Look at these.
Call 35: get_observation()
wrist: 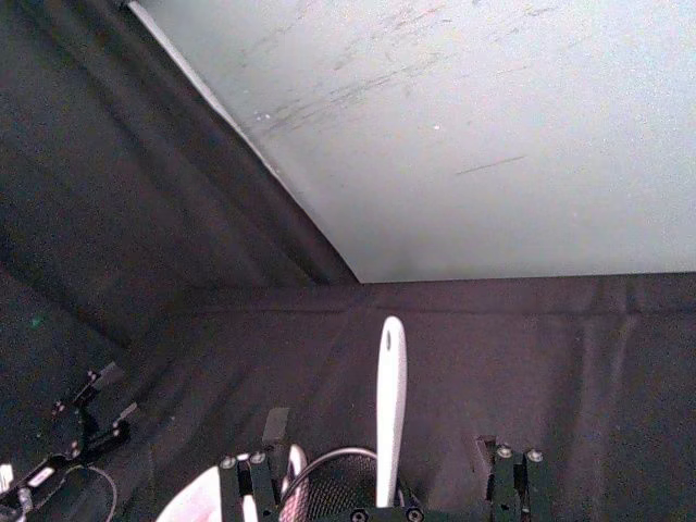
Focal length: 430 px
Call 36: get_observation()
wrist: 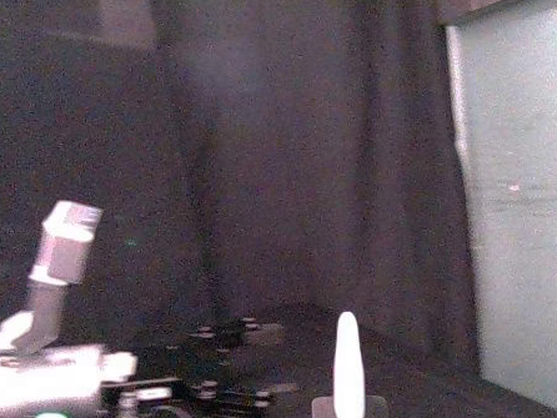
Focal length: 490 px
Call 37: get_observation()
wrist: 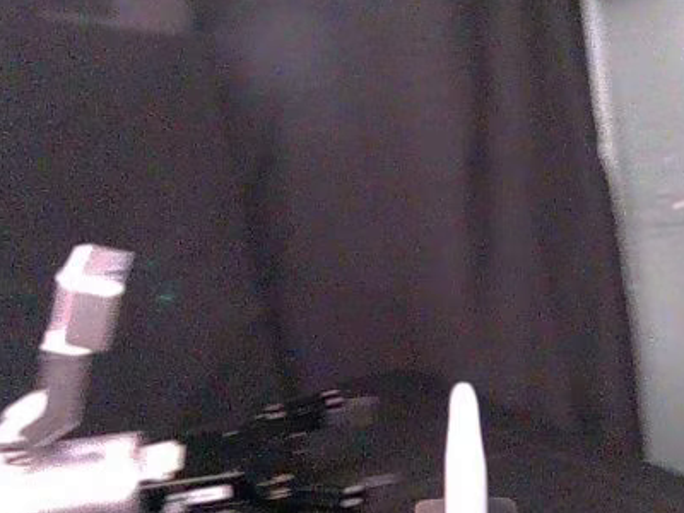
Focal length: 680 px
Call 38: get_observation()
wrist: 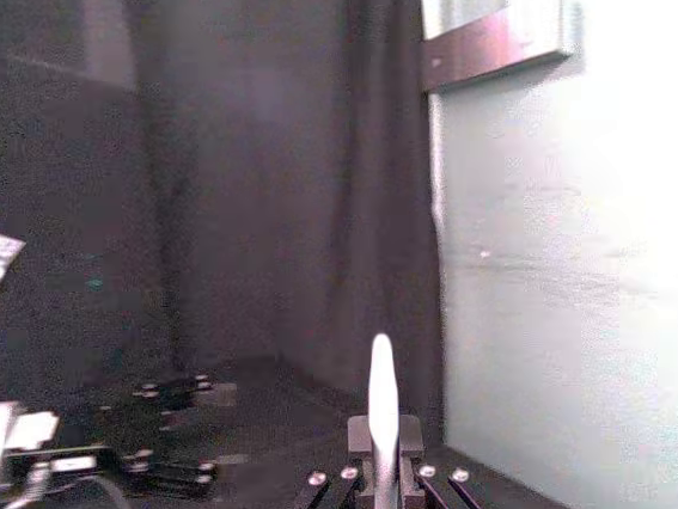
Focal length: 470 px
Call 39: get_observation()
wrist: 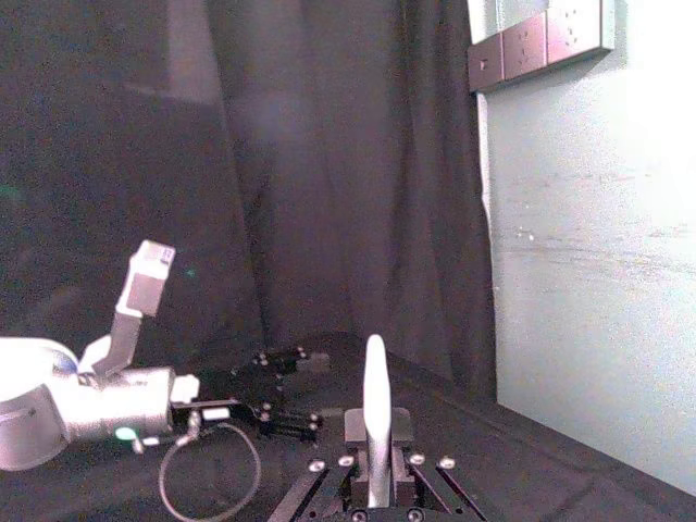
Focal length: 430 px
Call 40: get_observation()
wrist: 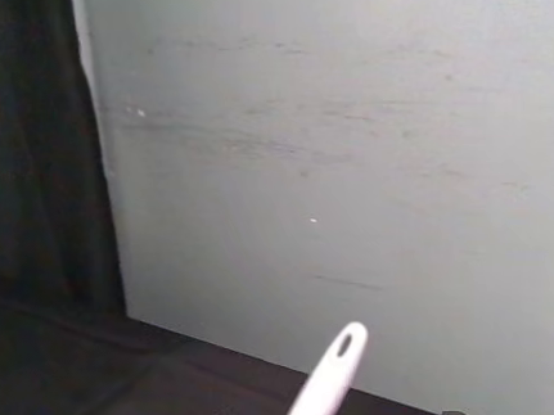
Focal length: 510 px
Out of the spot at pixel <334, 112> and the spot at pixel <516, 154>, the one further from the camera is the spot at pixel <334, 112>.
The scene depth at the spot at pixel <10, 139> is 0.845 m.
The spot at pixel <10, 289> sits 0.621 m from the camera.
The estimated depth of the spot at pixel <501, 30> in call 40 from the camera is 0.569 m.
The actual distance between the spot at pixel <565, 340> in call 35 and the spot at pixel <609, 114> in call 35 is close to 0.371 m.
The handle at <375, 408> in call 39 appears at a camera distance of 0.166 m.
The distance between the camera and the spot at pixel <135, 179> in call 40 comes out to 0.910 m.
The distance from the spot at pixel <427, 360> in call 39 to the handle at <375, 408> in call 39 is 0.801 m.
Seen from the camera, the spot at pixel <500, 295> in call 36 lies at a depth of 0.853 m.
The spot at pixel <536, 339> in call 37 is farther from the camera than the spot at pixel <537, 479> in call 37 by 0.363 m.
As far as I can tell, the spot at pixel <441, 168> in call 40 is 0.643 m from the camera.
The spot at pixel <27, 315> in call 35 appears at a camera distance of 0.767 m.
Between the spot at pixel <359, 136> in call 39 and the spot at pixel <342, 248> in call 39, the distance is 0.223 m.
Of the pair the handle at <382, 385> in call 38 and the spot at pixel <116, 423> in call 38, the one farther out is the spot at pixel <116, 423> in call 38.
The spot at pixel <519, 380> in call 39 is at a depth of 0.889 m.
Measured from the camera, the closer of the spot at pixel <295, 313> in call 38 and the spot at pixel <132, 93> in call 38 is the spot at pixel <132, 93> in call 38.
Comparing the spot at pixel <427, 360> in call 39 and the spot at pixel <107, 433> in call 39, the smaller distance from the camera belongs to the spot at pixel <107, 433> in call 39.
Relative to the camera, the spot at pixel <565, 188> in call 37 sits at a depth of 0.870 m.
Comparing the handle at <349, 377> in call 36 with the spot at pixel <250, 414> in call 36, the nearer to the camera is the handle at <349, 377> in call 36.
